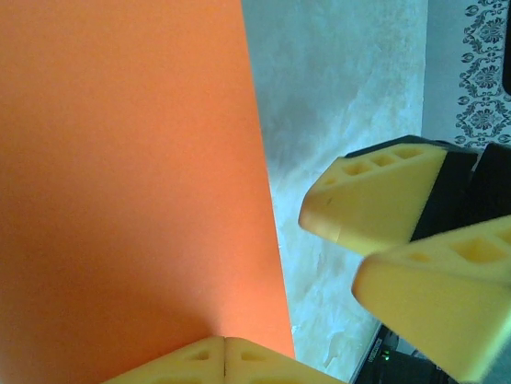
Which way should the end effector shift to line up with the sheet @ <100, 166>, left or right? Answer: left
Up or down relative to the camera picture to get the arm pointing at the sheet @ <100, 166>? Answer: up
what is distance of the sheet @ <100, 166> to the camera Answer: roughly 8 cm
